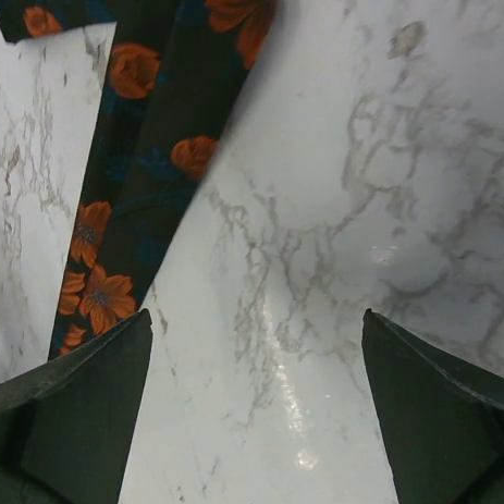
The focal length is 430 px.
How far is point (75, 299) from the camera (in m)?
0.236
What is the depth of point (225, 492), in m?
0.215
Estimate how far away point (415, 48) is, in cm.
14.0
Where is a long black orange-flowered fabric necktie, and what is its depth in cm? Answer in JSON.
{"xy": [184, 54], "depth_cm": 15.7}
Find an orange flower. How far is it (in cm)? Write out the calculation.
Position in the image: (134, 65)
Edges: (128, 97), (137, 44)
Size in the image = sqrt((137 - 128)**2 + (97 - 44)**2) = 54 px
Physical size ~ 2.1 cm
Distance from the camera = focal length * physical size / size in the image = 430 * 2.1 / 54 = 16.7 cm
